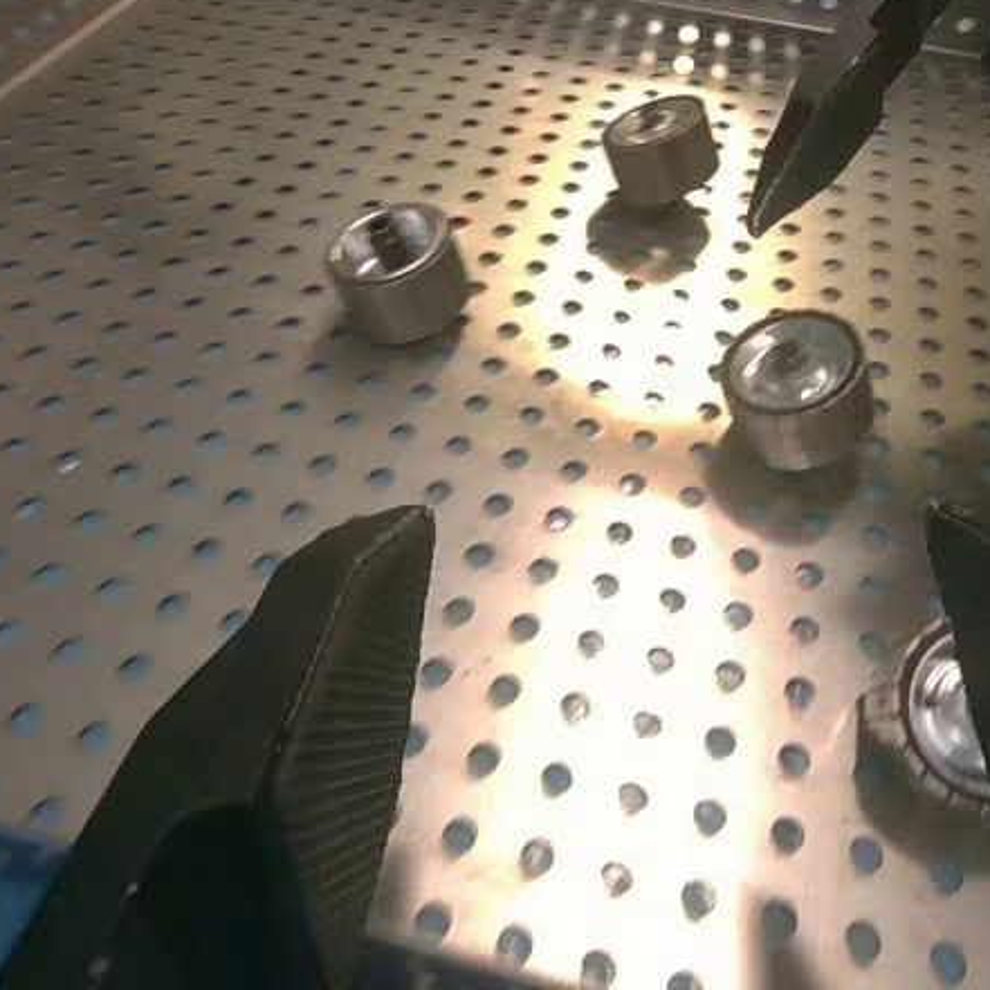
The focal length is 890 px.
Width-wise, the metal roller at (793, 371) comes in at 34 mm.
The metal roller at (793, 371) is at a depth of 217 mm.
